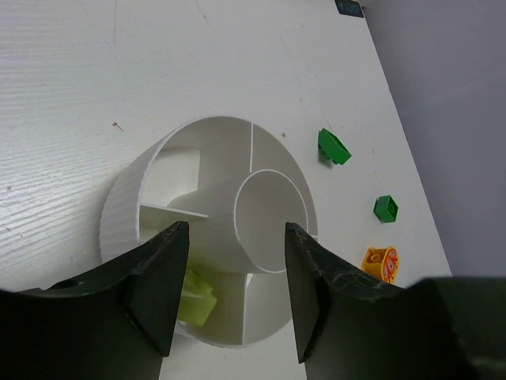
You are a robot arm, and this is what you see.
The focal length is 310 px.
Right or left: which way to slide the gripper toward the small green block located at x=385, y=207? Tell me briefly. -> In this image, the small green block located at x=385, y=207 sits on the gripper's right.
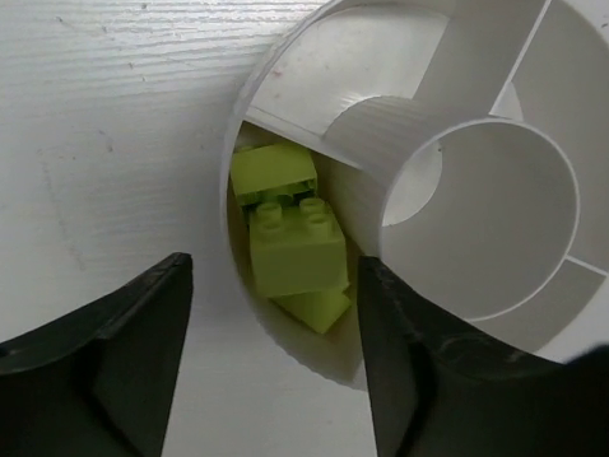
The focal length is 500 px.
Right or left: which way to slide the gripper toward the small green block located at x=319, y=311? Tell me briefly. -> In this image, the small green block located at x=319, y=311 sits on the gripper's right.
